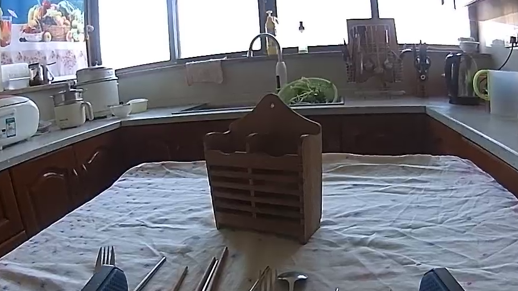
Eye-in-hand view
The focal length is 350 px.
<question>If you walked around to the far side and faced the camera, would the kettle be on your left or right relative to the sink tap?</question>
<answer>Left.</answer>
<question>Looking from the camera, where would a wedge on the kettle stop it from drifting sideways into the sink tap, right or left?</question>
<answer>Left.</answer>
